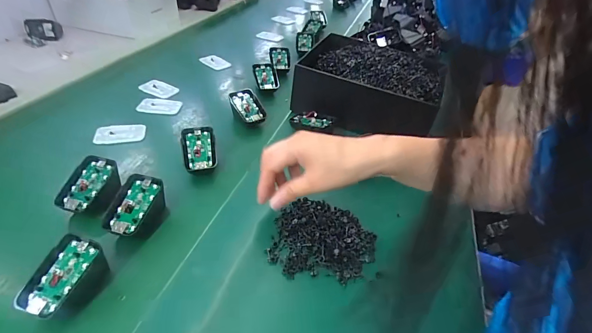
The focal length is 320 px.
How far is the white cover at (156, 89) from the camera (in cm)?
60.1
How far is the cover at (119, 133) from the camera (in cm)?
48.9
